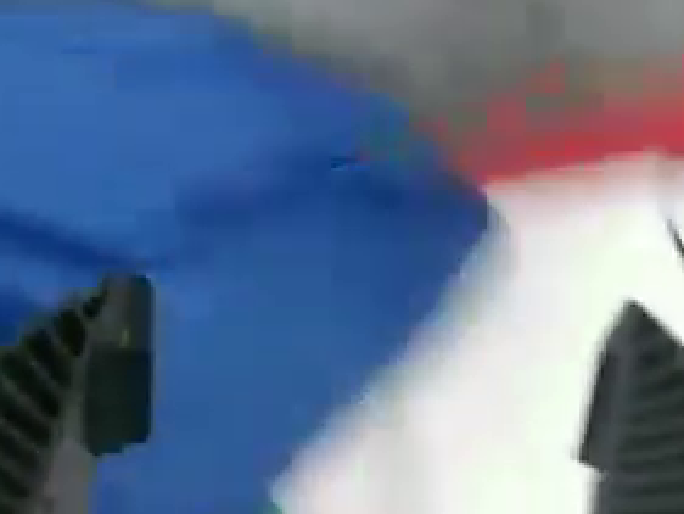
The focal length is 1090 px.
Of the white shirt at (626, 278) and the surface at (629, 473), the lower depth value goes to the surface at (629, 473).
Of the surface at (629, 466) and the surface at (638, 237), the lower depth value goes to the surface at (629, 466).
Of the surface at (74, 478) and the surface at (86, 8), the lower depth value goes to the surface at (74, 478).
The distance from the camera to the surface at (638, 227) is 297 mm.
The depth of the surface at (32, 161) is 303 mm.
